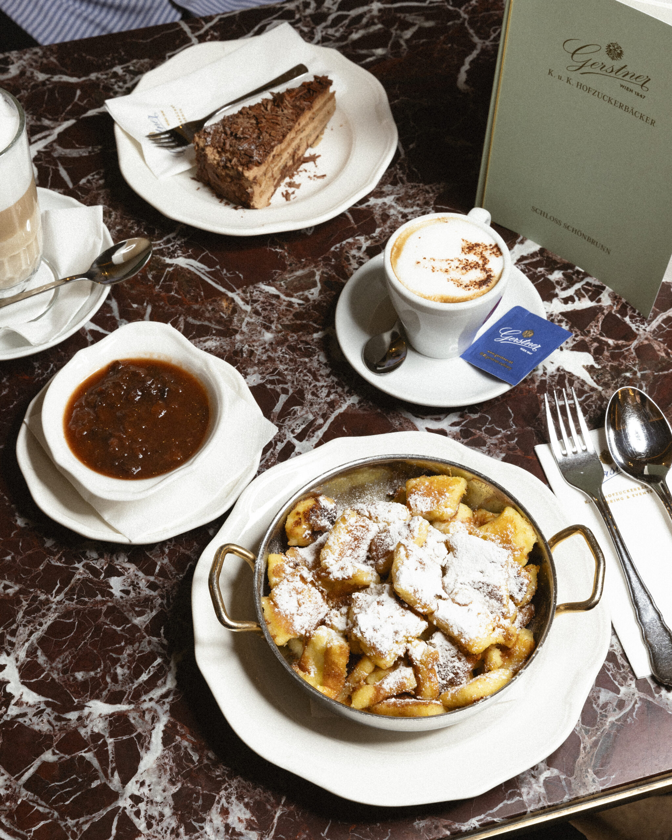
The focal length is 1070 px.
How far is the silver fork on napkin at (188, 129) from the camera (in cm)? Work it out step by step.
Edges: (151, 142), (308, 70)
Physical span ≈ 14.4 cm
Span in the image = √((308 - 151)² + (142 - 70)²) = 173 px
Distance from the camera = focal length × physical span / span in the image = 1070 × 14.4 / 173 = 89.1 cm
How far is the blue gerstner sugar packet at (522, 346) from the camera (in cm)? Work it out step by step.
Edges: (461, 356), (570, 333)
Physical span ≈ 8.0 cm
Span in the image = √((570 - 461)² + (356 - 333)²) = 111 px
Distance from the camera = focal length × physical span / span in the image = 1070 × 8.0 / 111 = 77.1 cm
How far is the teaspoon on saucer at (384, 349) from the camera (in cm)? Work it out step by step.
Edges: (364, 363), (405, 334)
Physical span ≈ 3.6 cm
Span in the image = √((405 - 364)² + (363 - 334)²) = 50 px
Distance from the camera = focal length × physical span / span in the image = 1070 × 3.6 / 50 = 77.0 cm
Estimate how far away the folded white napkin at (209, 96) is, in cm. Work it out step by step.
Edges: (131, 134), (315, 54)
Physical span ≈ 17.3 cm
Span in the image = √((315 - 131)² + (134 - 54)²) = 201 px
Distance from the camera = focal length × physical span / span in the image = 1070 × 17.3 / 201 = 92.1 cm
